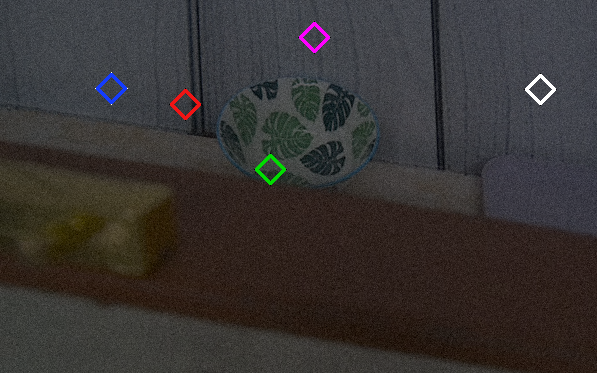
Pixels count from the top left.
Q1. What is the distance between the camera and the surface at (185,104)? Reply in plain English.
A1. Around 40.7 centimeters.

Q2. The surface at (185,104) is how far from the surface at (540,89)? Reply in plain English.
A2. Around 29.8 centimeters, point to point.

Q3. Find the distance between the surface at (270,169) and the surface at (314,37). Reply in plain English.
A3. Just about 10.2 centimeters.

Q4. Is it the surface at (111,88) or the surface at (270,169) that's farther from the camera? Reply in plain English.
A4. It's the surface at (111,88).

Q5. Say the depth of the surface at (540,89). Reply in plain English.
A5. 33.0 centimeters.

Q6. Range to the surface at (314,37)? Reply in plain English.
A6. That's 35.5 centimeters.

